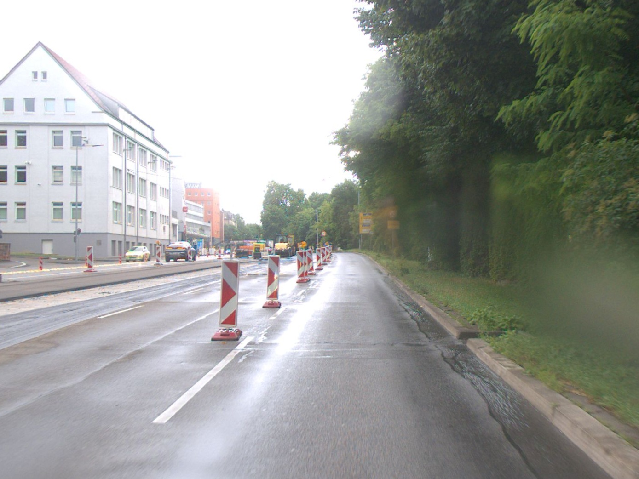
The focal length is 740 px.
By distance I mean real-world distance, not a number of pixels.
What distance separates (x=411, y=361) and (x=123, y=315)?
833 centimetres

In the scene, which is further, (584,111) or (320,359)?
(584,111)

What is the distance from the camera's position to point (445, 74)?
15.4m

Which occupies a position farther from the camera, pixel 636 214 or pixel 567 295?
pixel 567 295

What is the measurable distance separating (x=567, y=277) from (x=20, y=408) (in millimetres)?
13239

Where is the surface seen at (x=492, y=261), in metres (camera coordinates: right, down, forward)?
(6.46, 0.77, 27.47)

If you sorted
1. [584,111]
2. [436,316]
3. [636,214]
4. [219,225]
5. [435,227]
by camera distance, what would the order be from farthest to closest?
[435,227] → [436,316] → [219,225] → [584,111] → [636,214]

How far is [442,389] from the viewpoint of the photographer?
7997mm

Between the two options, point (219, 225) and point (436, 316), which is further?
point (436, 316)

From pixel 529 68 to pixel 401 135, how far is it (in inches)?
597

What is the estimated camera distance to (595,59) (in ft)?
35.9

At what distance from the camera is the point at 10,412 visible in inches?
281

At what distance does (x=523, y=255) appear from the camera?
22285 millimetres

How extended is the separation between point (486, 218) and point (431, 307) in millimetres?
13565

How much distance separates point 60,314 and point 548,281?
1289 cm

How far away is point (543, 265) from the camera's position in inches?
816

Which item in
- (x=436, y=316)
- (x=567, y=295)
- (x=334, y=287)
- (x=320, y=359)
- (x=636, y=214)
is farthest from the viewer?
(x=334, y=287)

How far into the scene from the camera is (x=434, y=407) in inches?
285

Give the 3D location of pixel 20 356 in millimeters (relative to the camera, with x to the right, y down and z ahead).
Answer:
(-4115, 1544, 10537)

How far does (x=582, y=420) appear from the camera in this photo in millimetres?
5976

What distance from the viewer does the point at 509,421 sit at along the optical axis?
260 inches

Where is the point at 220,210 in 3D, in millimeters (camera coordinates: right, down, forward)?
(-1663, -459, 12655)

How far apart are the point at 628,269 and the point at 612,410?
3.48 metres
